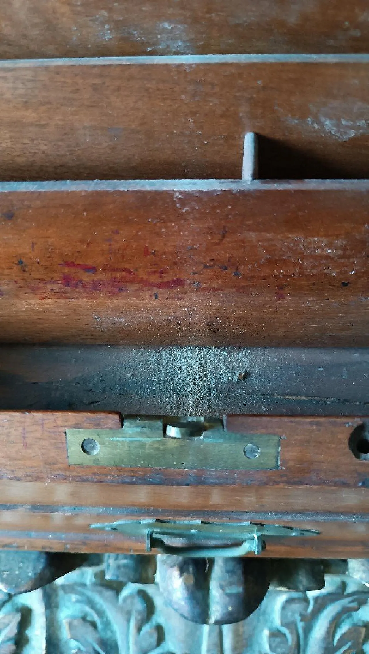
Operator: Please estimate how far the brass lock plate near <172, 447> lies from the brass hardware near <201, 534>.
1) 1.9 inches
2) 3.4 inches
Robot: 1
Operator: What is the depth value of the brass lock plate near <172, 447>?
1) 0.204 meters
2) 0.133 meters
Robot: 1
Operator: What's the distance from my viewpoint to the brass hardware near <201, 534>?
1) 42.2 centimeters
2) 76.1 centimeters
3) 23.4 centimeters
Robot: 3
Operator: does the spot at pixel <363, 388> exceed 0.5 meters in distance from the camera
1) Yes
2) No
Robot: 2
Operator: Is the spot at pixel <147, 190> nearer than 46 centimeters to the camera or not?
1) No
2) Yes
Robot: 2
